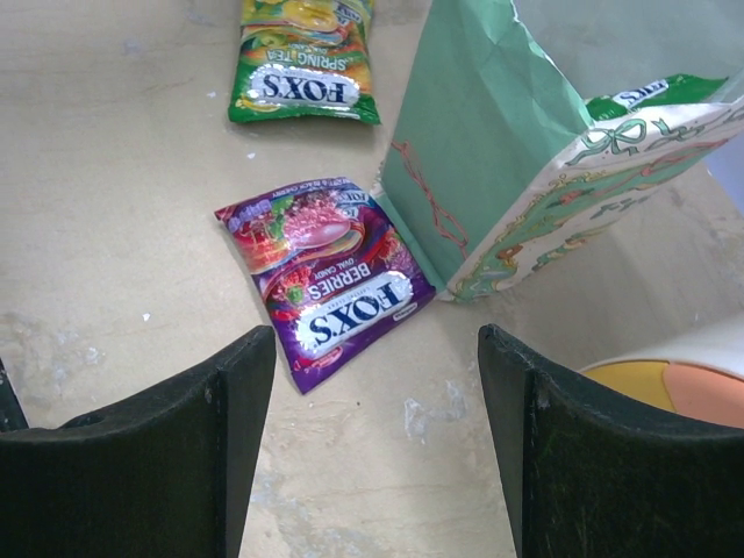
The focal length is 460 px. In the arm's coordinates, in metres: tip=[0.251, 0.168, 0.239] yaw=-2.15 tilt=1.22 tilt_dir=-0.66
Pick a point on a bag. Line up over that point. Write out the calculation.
Bag: pixel (502, 174)
Spot straight below the gripper: (319, 394)
Gap right in the picture ~ 0.072 m
Gap up in the picture ~ 0.093 m
Picture right, in the arm's axes = (cos(yaw), sin(yaw)) = (cos(-2.15), sin(-2.15)) = (-0.547, -0.837)
Picture up, in the arm's axes = (-sin(yaw), cos(yaw)) = (0.837, -0.547)
Move = gap right * picture right + gap up * picture up = 0.072 * (-0.547, -0.837) + 0.093 * (0.837, -0.547) = (0.038, -0.111) m
Goal = tip + move = (0.251, 0.168) + (0.038, -0.111) = (0.289, 0.057) m
Length of the move = sqrt(0.038**2 + (-0.111)**2) = 0.117 m
Lined up already (within 0.02 m)? 0.117 >= 0.02, so no
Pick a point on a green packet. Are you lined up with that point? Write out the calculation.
Green packet: pixel (678, 90)
Spot straight below the gripper: (319, 394)
Gap right in the picture ~ 0.174 m
Gap up in the picture ~ 0.149 m
Picture right, in the arm's axes = (cos(yaw), sin(yaw)) = (cos(-2.15), sin(-2.15)) = (-0.547, -0.837)
Picture up, in the arm's axes = (-sin(yaw), cos(yaw)) = (0.837, -0.547)
Move = gap right * picture right + gap up * picture up = 0.174 * (-0.547, -0.837) + 0.149 * (0.837, -0.547) = (0.030, -0.227) m
Goal = tip + move = (0.251, 0.168) + (0.030, -0.227) = (0.281, -0.059) m
Length of the move = sqrt(0.030**2 + (-0.227)**2) = 0.229 m
Lined up (within 0.02 m)? 0.229 >= 0.02, so no
